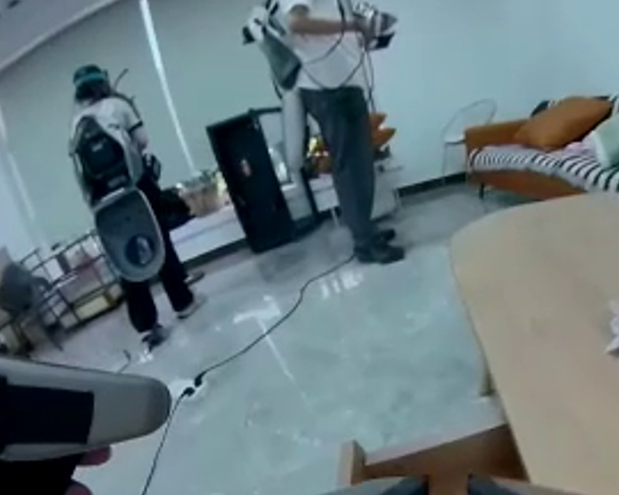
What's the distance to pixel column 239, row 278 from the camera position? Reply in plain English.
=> The camera is 2.46 m from pixel column 239, row 278.
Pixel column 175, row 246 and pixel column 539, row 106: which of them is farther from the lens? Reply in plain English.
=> Pixel column 175, row 246 is the farther one.
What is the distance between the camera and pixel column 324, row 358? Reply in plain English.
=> Depth: 1.18 m.
